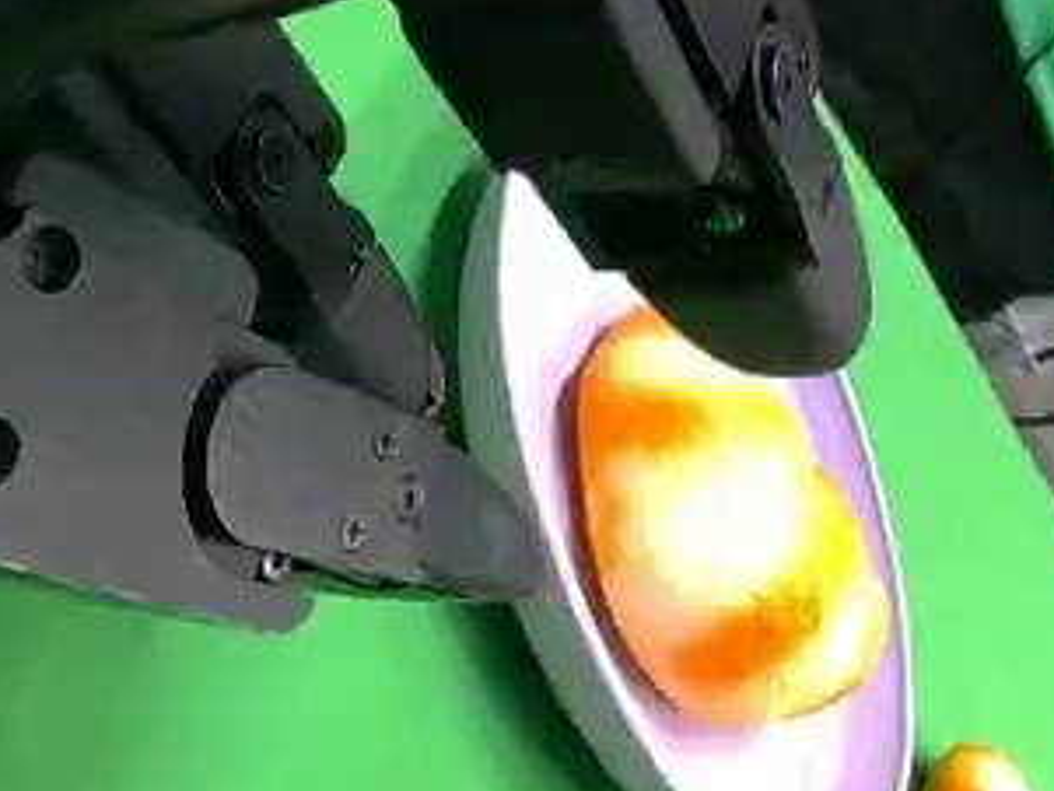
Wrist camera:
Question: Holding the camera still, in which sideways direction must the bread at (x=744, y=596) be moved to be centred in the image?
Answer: left

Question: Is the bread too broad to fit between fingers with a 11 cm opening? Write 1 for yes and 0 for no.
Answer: 0

